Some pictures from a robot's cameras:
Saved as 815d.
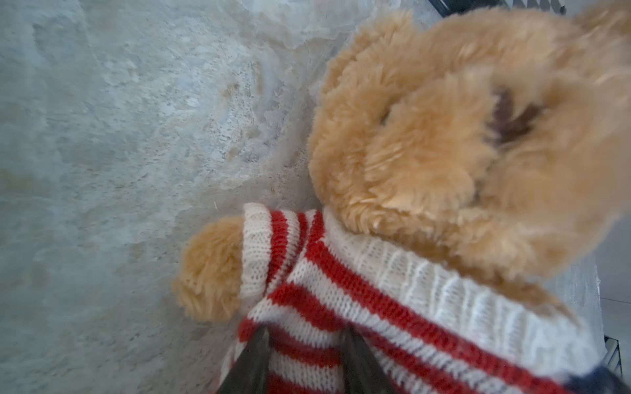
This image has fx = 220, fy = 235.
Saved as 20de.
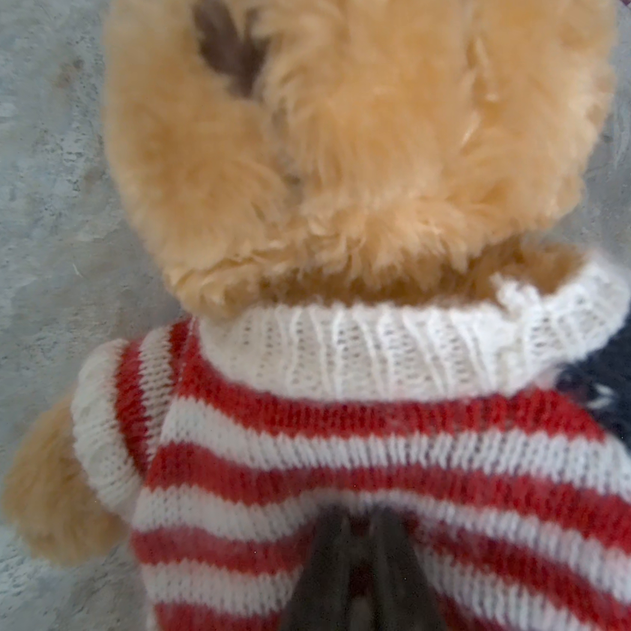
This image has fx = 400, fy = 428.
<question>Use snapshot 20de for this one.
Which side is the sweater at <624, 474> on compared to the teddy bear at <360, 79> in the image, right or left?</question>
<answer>right</answer>
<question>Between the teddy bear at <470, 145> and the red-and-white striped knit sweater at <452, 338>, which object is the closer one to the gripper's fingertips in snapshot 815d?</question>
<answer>red-and-white striped knit sweater</answer>
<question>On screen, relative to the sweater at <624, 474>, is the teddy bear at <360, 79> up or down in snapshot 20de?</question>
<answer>up</answer>
